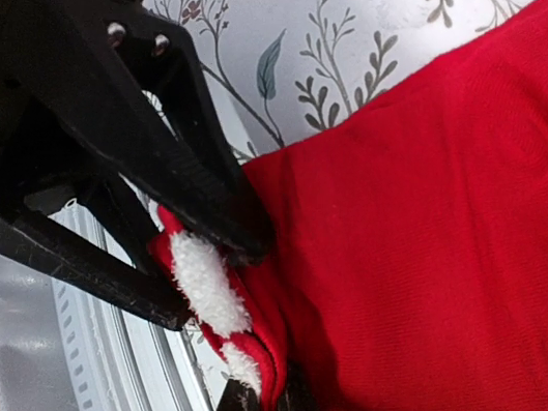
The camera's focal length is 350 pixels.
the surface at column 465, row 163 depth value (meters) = 0.070
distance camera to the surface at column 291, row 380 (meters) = 0.080
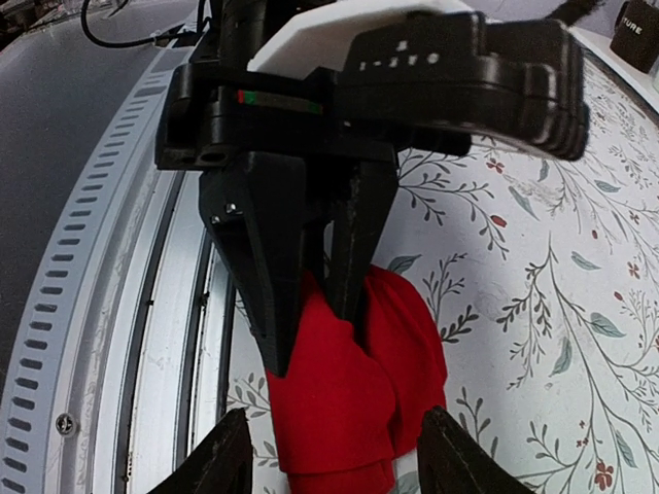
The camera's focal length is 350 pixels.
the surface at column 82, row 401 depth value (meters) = 0.125
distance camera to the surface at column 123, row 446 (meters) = 0.119
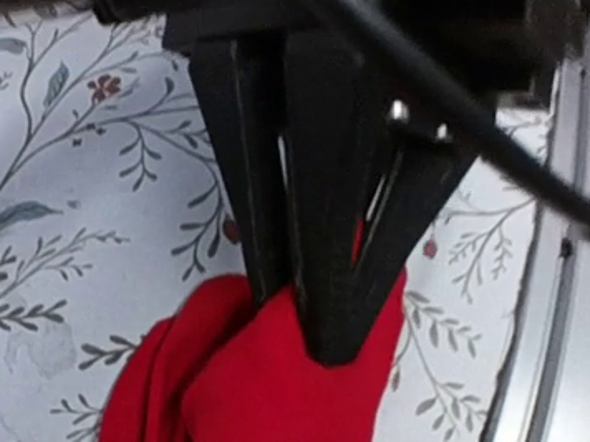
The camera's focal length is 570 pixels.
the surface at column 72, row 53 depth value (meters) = 0.235
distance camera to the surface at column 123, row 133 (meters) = 0.210
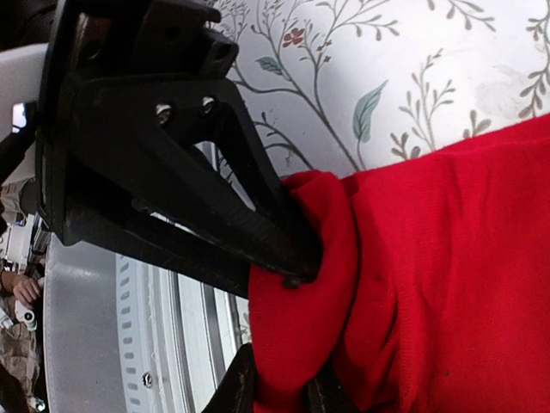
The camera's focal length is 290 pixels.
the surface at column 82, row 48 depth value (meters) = 0.059
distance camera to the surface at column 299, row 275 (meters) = 0.084
